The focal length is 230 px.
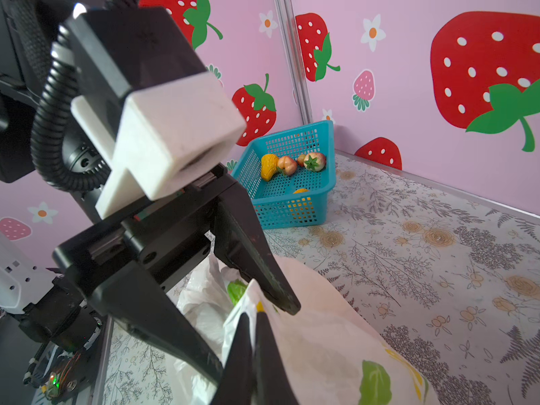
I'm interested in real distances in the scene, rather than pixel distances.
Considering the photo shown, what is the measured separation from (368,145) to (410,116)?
0.149 m

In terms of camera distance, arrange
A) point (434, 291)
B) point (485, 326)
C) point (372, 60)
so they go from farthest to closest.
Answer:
point (372, 60) > point (434, 291) > point (485, 326)

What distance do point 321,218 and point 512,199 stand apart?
32.1 centimetres

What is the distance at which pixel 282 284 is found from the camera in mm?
132

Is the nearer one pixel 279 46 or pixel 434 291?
pixel 434 291

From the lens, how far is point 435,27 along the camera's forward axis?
1.325 ft

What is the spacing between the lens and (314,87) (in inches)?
29.15

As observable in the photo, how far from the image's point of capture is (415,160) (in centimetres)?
55.2

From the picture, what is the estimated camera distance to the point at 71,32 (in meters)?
0.056

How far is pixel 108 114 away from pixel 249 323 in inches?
3.14

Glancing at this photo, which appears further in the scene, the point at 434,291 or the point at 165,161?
the point at 434,291

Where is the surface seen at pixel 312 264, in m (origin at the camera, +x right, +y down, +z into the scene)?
(0.077, 0.108, 0.434)

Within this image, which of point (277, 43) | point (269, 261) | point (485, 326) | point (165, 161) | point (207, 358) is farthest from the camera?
point (277, 43)

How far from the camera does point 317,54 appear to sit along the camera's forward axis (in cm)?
66.3

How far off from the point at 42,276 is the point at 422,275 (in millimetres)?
633

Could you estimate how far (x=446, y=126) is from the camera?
462mm

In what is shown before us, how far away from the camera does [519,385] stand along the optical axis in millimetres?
251

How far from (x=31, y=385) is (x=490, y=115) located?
0.925 m

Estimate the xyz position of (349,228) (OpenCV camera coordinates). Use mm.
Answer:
(160, 49, 477)

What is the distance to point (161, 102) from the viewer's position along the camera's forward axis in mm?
58

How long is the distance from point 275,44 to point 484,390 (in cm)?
81.1

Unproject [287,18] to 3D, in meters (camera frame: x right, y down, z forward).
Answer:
(0.049, -0.516, 0.669)

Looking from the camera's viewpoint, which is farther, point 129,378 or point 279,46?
point 279,46
